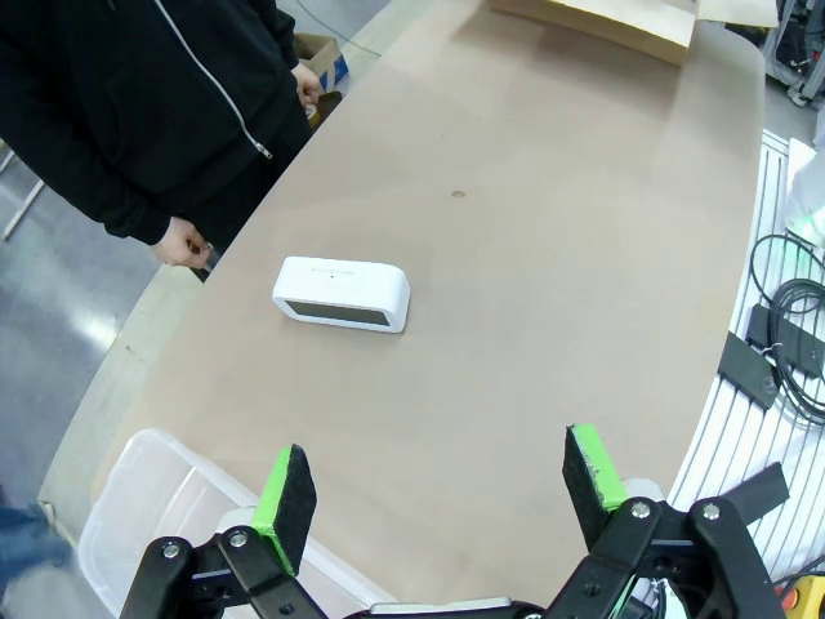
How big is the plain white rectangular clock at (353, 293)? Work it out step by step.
Real size: about 13.9 cm
Edge pixels: (274, 284), (407, 300)
Apparent size = sqrt((407 - 274)^2 + (300 - 284)^2) = 134 px
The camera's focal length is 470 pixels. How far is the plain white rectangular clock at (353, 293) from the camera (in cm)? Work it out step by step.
Distance = focal length * real size / apparent size = 470 * 13.9 / 134 = 48.8 cm
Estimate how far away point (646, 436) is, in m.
0.419
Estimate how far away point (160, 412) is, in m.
0.515
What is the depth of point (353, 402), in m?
0.482
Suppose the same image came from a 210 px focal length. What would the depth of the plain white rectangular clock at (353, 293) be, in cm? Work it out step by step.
Distance = focal length * real size / apparent size = 210 * 13.9 / 134 = 21.8 cm
